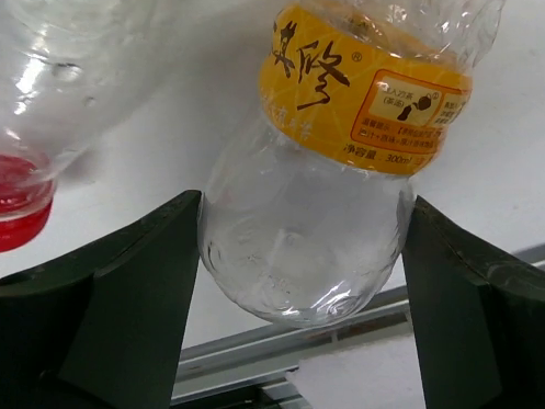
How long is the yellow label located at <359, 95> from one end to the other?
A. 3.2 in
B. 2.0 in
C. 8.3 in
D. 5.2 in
B.
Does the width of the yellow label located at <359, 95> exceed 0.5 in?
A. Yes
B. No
A.
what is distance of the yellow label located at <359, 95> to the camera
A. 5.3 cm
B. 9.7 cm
B.
